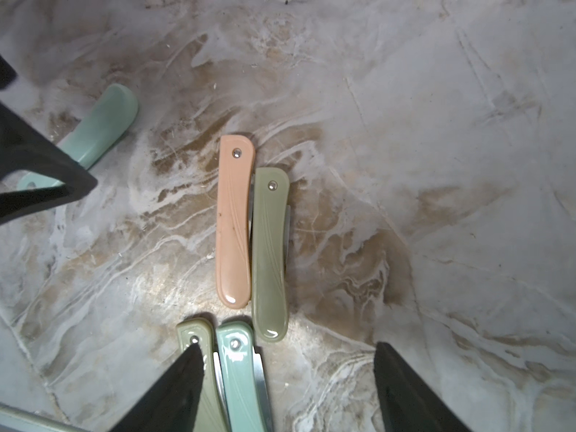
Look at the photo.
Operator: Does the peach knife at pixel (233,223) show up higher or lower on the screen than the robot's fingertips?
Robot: higher
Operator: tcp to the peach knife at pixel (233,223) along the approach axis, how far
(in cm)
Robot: 7.0 cm
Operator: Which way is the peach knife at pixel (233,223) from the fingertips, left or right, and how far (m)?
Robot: 0.035 m to the left
